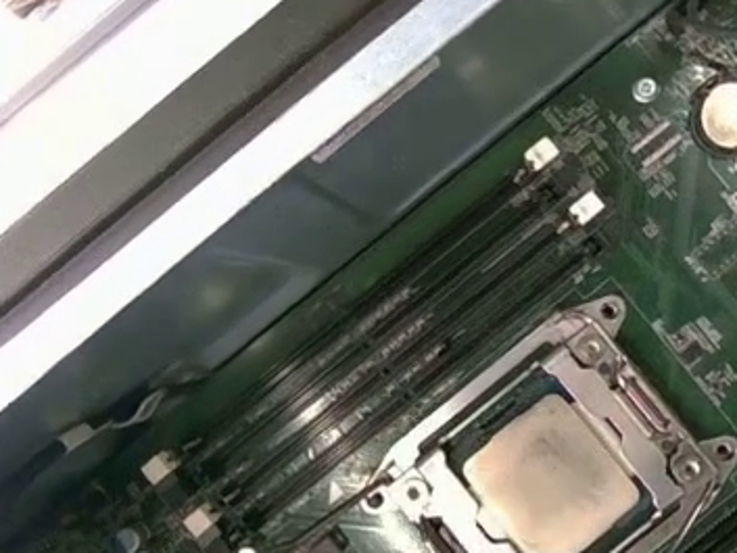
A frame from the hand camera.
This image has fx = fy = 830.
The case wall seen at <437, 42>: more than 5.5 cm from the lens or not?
yes
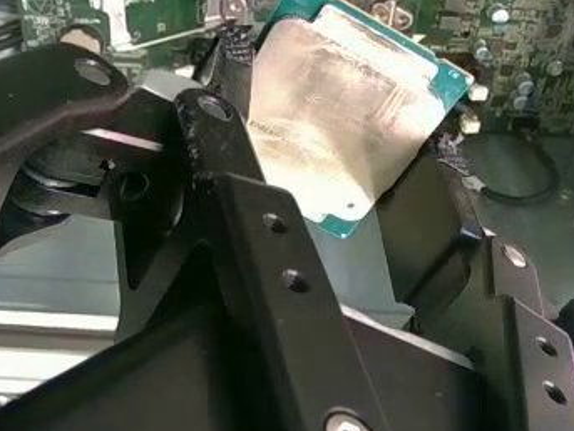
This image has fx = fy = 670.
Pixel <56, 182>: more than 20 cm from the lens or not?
no
